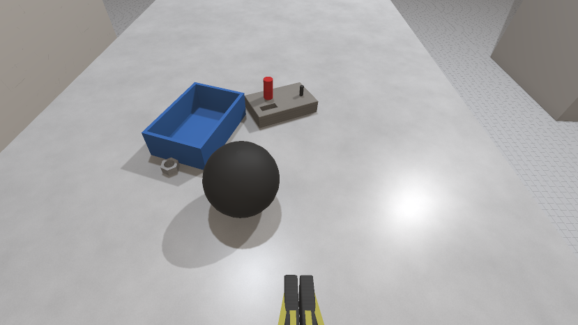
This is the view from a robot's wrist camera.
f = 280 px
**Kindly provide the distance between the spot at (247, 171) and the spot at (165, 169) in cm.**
11.5

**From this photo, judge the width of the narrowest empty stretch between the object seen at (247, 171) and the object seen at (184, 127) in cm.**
2.5

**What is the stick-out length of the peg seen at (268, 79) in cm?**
2.6

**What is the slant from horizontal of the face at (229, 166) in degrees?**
24

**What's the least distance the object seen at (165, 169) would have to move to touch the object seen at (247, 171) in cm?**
5.1

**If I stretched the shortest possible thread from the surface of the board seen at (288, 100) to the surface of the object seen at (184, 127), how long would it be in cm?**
0.5

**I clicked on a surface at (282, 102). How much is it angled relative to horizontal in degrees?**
0

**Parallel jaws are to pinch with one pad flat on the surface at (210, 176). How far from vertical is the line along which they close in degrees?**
52

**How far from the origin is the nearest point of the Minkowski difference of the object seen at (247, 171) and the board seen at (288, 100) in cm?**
7.7

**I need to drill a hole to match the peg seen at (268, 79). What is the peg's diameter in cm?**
1.2

